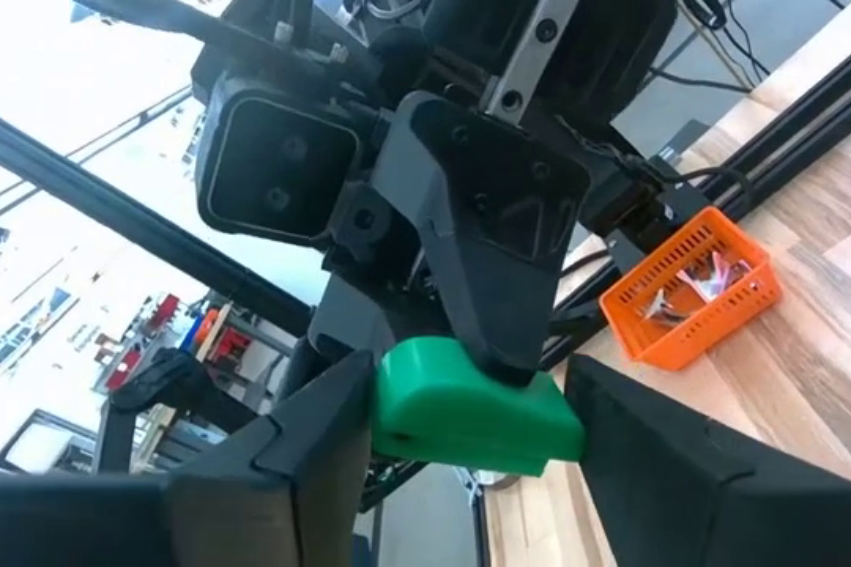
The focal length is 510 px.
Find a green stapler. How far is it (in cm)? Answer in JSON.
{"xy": [468, 405], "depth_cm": 9.0}
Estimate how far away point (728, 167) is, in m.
0.582
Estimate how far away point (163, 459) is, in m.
3.089
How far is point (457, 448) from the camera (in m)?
0.094
